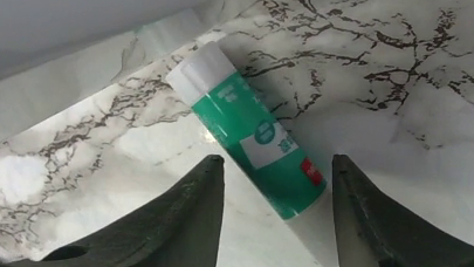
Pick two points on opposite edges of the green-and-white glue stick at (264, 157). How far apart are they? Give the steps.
Actual span: about 1.8 cm
Opposite edges: (246, 172), (290, 136)
Span in the image = sqrt((290 - 246)^2 + (172 - 136)^2) = 57 px
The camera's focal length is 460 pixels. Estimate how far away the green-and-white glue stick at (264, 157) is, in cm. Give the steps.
Depth = focal length * actual span / span in the image = 460 * 1.8 / 57 = 14.5 cm
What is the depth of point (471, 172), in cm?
14.2
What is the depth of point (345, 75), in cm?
14.3
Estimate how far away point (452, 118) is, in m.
0.137
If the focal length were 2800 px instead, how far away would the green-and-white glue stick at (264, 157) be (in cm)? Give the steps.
Depth = focal length * actual span / span in the image = 2800 * 1.8 / 57 = 88.4 cm
